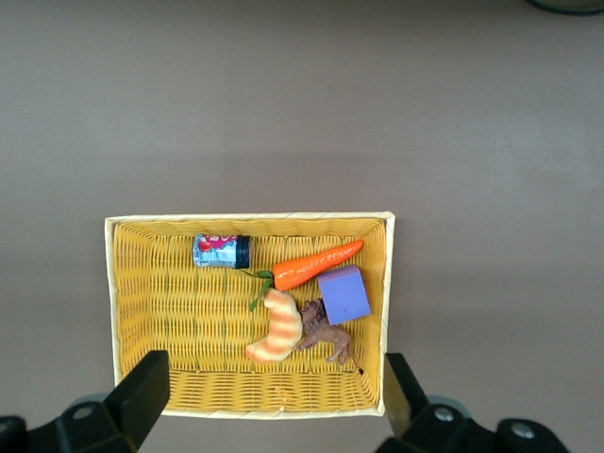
Could the robot's hand more easily wrap fully around the purple block seen at [343, 288] than around the yellow basket seen at [173, 306]?
(A) no (B) yes
B

Comparing the yellow basket seen at [173, 306] with the purple block seen at [343, 288], is it an error to call the yellow basket seen at [173, 306] the larger one?
(A) no (B) yes
A

After a horizontal flip of the picture, which one should I tell a viewer is the leftmost, the small can seen at [212, 250] or the purple block seen at [343, 288]?
(A) the purple block (B) the small can
A

